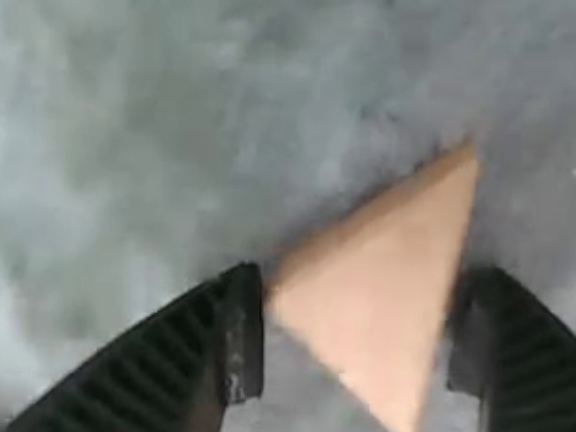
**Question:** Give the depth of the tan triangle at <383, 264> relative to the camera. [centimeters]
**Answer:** 11.2cm.

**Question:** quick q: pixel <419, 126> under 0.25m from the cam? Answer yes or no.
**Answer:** Yes.

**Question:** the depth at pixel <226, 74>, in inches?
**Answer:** 4.4in.

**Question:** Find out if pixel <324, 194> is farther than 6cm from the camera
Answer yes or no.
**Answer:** Yes.

